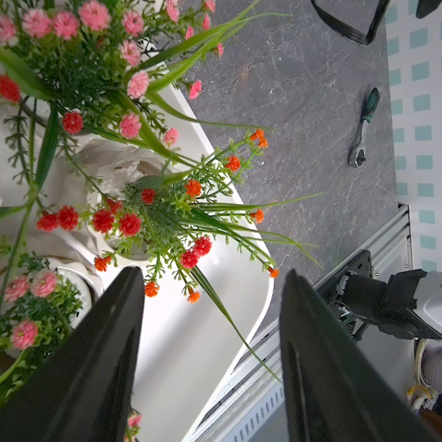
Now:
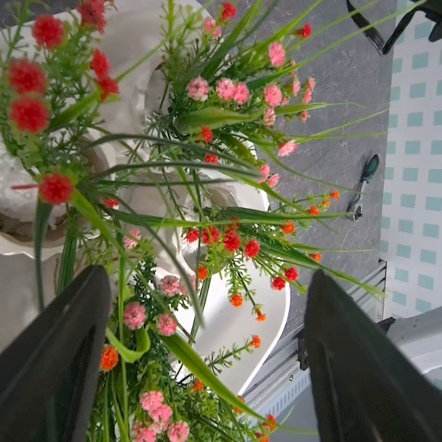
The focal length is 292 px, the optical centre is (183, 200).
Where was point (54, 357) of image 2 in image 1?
on the gripper
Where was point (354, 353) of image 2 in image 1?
on the gripper
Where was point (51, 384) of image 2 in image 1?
on the gripper
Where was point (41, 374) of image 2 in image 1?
on the gripper
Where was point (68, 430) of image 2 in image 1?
on the gripper
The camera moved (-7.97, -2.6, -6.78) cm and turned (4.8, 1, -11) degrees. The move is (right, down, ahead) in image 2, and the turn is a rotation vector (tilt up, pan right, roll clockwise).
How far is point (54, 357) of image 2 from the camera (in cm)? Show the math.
Same point in image 1: it moves with the camera, so can't triangulate
Depth ≈ 6.5 cm
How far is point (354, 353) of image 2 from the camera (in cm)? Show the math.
Same point in image 1: it moves with the camera, so can't triangulate
Depth ≈ 6.8 cm
